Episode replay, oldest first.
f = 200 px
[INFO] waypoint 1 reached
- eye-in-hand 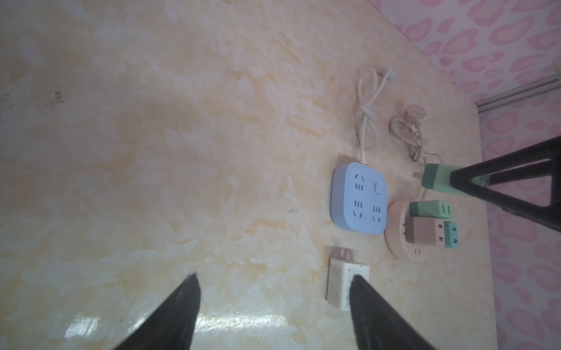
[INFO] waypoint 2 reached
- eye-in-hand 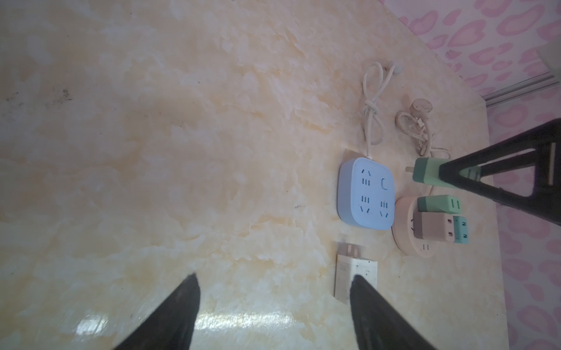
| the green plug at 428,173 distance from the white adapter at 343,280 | 165 mm |
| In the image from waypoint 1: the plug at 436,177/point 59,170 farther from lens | The plug at 436,177 |
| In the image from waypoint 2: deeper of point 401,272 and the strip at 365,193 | Point 401,272 |
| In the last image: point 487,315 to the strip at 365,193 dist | 495 mm |
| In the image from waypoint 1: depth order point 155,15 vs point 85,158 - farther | Point 155,15 |
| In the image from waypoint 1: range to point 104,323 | 172 mm |
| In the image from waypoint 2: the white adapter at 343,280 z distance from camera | 268 mm |
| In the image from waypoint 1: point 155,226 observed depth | 200 mm |
